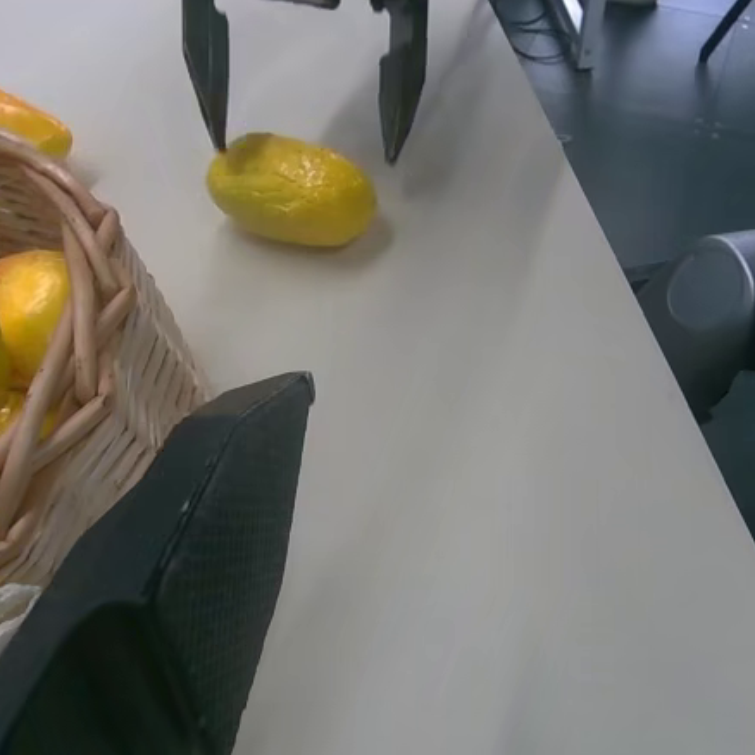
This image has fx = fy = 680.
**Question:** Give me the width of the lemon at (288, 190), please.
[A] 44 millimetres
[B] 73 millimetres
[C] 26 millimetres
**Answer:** [A] 44 millimetres

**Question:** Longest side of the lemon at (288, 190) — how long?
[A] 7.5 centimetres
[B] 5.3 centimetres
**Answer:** [A] 7.5 centimetres

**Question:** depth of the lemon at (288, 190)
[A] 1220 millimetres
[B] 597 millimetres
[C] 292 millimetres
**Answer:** [C] 292 millimetres

